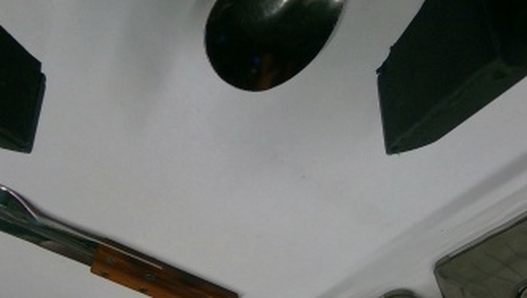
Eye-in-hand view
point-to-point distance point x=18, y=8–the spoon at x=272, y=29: 99 mm
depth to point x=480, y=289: 169 mm
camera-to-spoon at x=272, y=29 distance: 113 mm
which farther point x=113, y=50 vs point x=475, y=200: point x=475, y=200
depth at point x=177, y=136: 159 mm
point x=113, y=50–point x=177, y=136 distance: 46 mm
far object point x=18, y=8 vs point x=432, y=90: point x=18, y=8
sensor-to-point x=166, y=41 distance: 133 mm
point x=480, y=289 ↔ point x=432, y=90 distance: 149 mm
